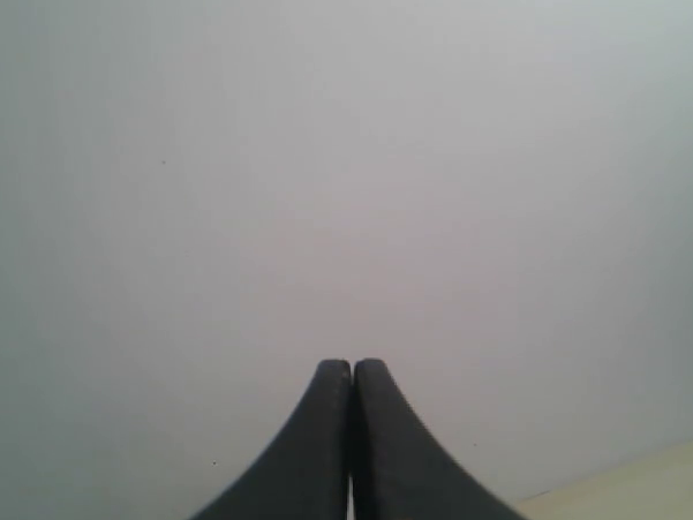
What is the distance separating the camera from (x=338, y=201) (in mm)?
610

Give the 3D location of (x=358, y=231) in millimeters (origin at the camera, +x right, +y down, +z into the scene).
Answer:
(13, -32, 621)

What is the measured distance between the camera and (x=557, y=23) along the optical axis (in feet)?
1.931

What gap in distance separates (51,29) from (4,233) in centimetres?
21.2

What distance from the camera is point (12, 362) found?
633 millimetres

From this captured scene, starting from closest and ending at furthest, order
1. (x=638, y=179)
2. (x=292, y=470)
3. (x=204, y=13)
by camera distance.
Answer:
1. (x=292, y=470)
2. (x=204, y=13)
3. (x=638, y=179)

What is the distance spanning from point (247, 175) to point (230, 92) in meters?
0.085

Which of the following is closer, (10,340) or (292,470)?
(292,470)

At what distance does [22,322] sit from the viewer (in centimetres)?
62.3

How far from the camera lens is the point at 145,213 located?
0.597 m

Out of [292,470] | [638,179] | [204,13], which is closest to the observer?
[292,470]

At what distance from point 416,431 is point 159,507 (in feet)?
2.199

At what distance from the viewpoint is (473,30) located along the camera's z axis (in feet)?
1.915

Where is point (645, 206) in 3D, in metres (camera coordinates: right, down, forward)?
(0.331, -0.059, 0.632)

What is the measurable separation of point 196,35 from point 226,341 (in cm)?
32.5

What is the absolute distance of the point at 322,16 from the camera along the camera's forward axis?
56.8 cm

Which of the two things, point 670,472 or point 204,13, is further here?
point 670,472

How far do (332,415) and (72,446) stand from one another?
66.6 cm

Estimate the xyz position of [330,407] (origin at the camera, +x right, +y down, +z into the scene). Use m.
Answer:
(-0.003, 0.024, 0.095)

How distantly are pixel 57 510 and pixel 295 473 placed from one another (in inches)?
28.28

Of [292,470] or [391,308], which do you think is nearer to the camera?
[292,470]

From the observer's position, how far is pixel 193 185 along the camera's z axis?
59.3 cm

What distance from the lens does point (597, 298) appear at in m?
0.647
